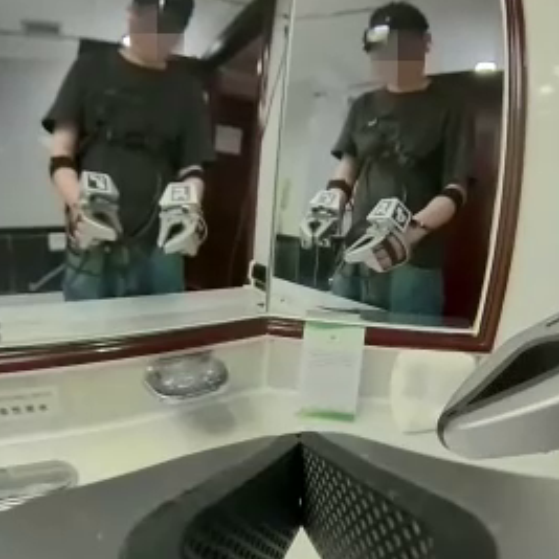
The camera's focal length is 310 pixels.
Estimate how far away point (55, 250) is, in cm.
197.6
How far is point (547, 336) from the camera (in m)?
0.16
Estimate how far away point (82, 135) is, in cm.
79.4
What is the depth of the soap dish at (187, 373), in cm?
40.8
